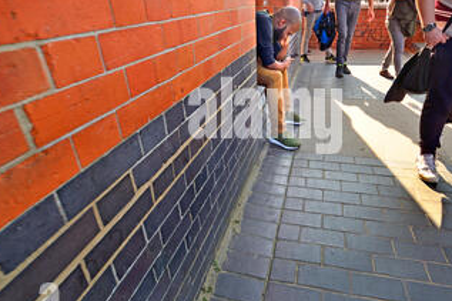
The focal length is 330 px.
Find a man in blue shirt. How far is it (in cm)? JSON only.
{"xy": [277, 69], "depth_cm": 269.5}
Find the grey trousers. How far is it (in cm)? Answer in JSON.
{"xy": [345, 26], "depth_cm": 420.8}
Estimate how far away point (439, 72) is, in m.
2.094
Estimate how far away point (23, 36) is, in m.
0.948
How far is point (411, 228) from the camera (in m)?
1.968
